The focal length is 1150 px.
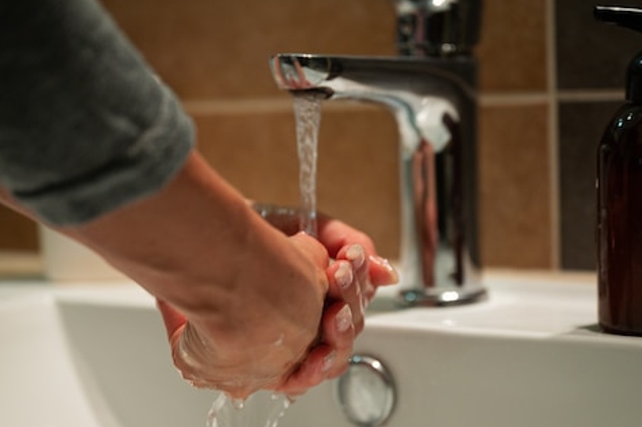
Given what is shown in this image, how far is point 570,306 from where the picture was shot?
0.73m

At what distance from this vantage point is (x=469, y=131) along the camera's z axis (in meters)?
0.75

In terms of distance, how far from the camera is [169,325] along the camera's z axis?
2.16ft

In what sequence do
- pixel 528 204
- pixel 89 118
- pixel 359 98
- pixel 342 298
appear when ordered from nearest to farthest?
pixel 89 118
pixel 342 298
pixel 359 98
pixel 528 204

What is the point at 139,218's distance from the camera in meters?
0.40

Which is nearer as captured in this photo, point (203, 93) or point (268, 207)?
point (268, 207)

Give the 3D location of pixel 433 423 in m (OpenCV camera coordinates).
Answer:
(0.07, 0.12, 0.67)

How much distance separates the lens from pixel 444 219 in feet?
2.45

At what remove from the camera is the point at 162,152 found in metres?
0.38

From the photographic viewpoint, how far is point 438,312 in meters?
0.73

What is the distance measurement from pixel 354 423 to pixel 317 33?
0.34 metres

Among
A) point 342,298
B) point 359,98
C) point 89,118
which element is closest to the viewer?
point 89,118

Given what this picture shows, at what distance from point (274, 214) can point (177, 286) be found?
0.93 ft

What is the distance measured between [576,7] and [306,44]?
22 centimetres

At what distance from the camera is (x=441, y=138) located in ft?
2.43

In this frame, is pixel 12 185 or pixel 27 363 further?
pixel 27 363

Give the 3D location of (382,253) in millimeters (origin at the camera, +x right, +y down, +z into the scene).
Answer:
(48, 31, 899)

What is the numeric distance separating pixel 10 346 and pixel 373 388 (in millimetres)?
274

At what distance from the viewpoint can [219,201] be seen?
0.43 meters

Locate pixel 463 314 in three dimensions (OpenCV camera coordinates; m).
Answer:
(0.09, 0.06, 0.71)

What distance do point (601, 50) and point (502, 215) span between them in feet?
0.46

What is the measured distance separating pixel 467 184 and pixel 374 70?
0.11 m

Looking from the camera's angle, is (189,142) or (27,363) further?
(27,363)
